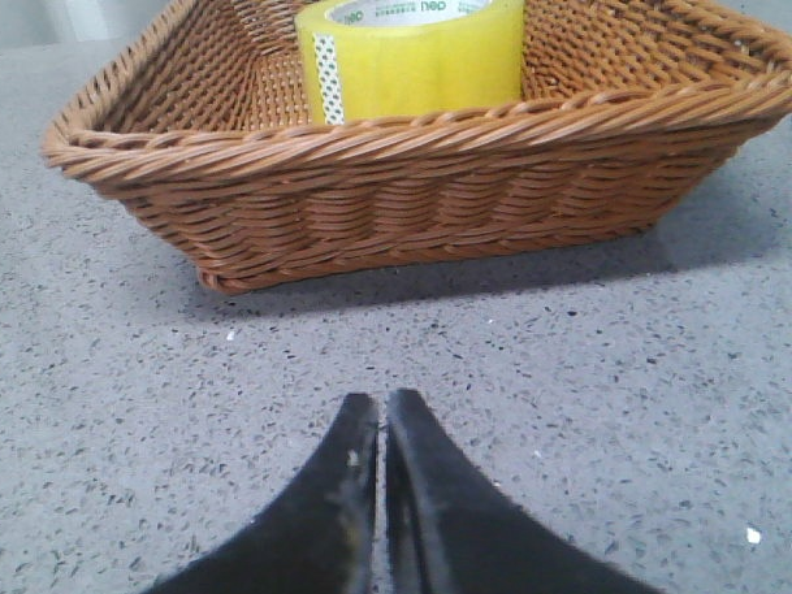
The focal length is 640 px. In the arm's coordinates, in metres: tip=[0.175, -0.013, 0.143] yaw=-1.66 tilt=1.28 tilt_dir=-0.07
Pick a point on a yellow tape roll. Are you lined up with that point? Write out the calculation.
Yellow tape roll: at (380, 57)
Where the gripper would land if lowered straight down: (382, 588)
Gap right in the picture ≈ 0.003 m
Gap up in the picture ≈ 0.204 m
Picture right, in the arm's axes = (cos(yaw), sin(yaw)) = (cos(-1.66), sin(-1.66)) = (-0.089, -0.996)
Picture up, in the arm's axes = (-sin(yaw), cos(yaw)) = (0.996, -0.089)
Move = gap right * picture right + gap up * picture up = 0.003 * (-0.089, -0.996) + 0.204 * (0.996, -0.089) = (0.203, -0.021) m
Goal = tip + move = (0.175, -0.013) + (0.203, -0.021) = (0.378, -0.034) m
Distance to move = sqrt(0.203^2 + (-0.021)^2) = 0.204 m
Lined up (within 0.02 m)? 0.204 >= 0.02, so no
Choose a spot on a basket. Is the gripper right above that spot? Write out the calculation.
Basket: at (645, 91)
Where the gripper would land if lowered straight down: (382, 588)
Gap right in the picture ≈ 0.078 m
Gap up in the picture ≈ 0.106 m
Picture right, in the arm's axes = (cos(yaw), sin(yaw)) = (cos(-1.66), sin(-1.66)) = (-0.089, -0.996)
Picture up, in the arm's axes = (-sin(yaw), cos(yaw)) = (0.996, -0.089)
Move = gap right * picture right + gap up * picture up = 0.078 * (-0.089, -0.996) + 0.106 * (0.996, -0.089) = (0.099, -0.087) m
Goal = tip + move = (0.175, -0.013) + (0.099, -0.087) = (0.274, -0.100) m
Distance to move = sqrt(0.099^2 + (-0.087)^2) = 0.132 m
Lined up (within 0.02 m)? 0.132 >= 0.02, so no
